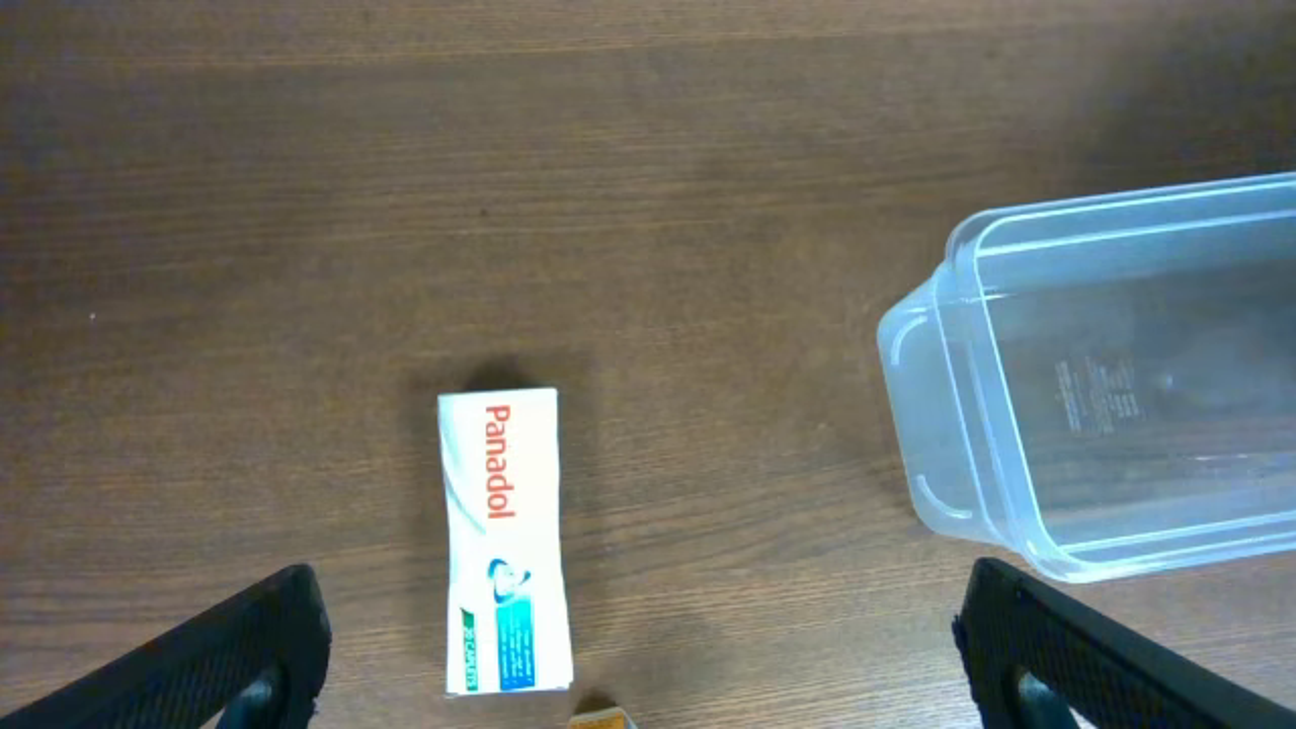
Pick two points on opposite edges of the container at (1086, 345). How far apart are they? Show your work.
Real size ≈ 13.5 cm
Edges: (1079, 199), (1126, 575)
Size in pixels = √((1126 - 1079)² + (575 - 199)²) = 379 px
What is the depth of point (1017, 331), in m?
0.34
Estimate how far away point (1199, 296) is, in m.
0.35
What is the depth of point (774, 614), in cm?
30.0
